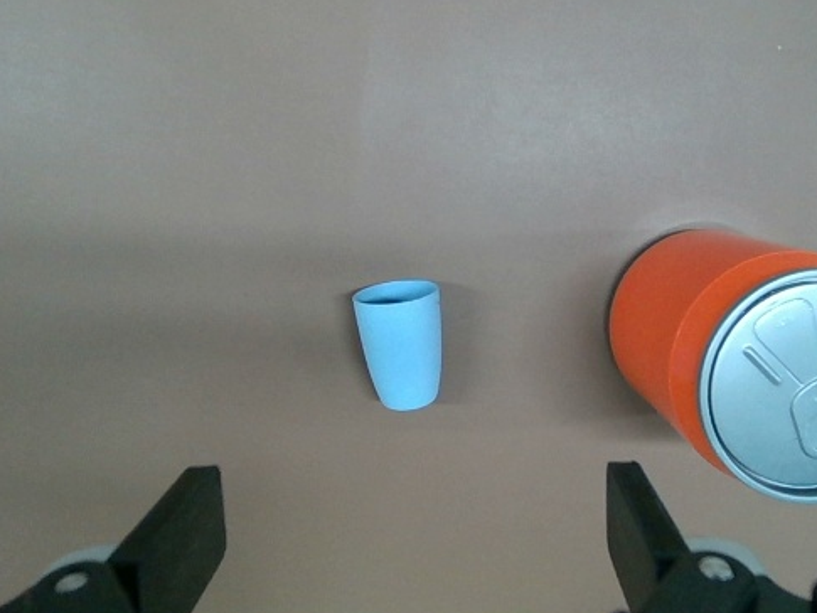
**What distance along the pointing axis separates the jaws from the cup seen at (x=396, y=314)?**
0.395 metres

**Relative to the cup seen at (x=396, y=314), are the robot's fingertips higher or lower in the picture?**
Lower

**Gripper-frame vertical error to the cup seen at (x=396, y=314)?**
Down by 0.053 metres

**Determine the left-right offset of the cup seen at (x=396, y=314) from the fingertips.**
Left by 0.039 metres

